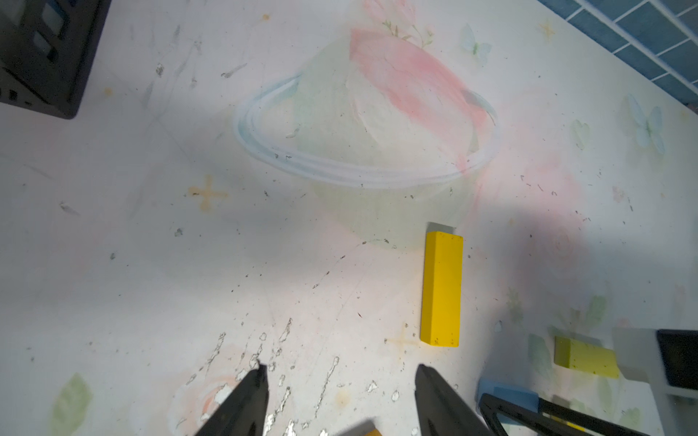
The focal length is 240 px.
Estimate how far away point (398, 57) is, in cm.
23.6
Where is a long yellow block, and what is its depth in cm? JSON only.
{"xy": [442, 289], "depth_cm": 20.8}
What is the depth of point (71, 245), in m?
0.142
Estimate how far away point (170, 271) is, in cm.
15.7
